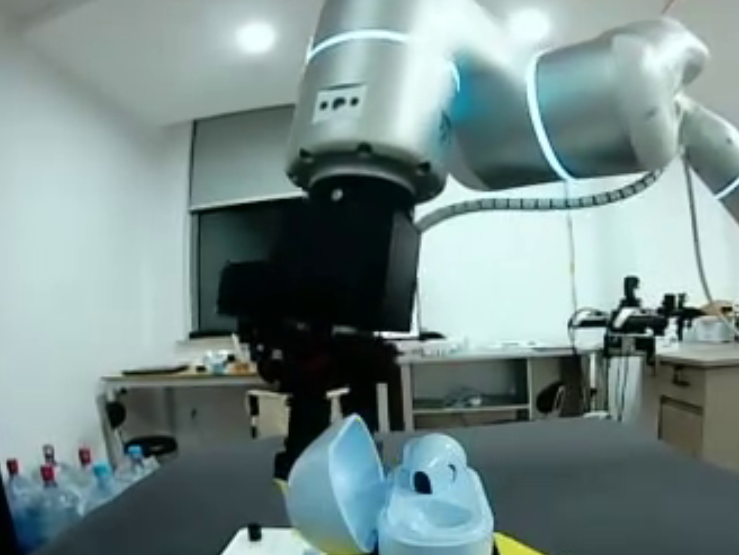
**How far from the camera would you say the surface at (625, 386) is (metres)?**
2.21

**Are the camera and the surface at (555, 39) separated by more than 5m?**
nope

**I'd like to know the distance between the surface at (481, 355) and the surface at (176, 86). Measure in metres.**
2.43

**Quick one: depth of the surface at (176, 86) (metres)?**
2.65

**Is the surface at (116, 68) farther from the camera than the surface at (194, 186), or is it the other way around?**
surface at (194, 186)

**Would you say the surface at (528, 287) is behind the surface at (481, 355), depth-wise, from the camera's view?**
yep

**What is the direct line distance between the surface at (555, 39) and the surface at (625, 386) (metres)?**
1.95

